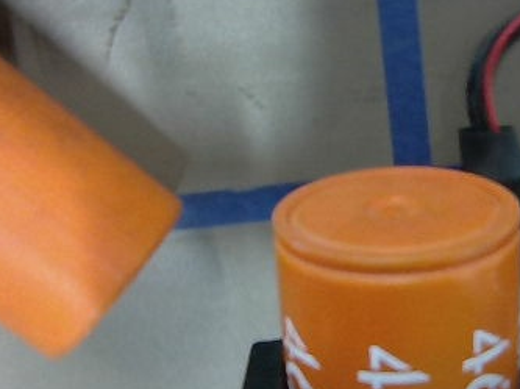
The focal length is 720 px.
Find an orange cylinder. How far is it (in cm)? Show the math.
Position in the image: (402, 256)
Edges: (283, 331), (519, 331)
Apparent size = 519 - 283 = 236 px
Actual size ≈ 4.0 cm
Depth = focal length × actual size / apparent size = 720 × 4.0 / 236 = 12.2 cm
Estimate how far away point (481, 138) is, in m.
0.19
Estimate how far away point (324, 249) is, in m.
0.12
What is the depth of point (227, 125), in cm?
19.0
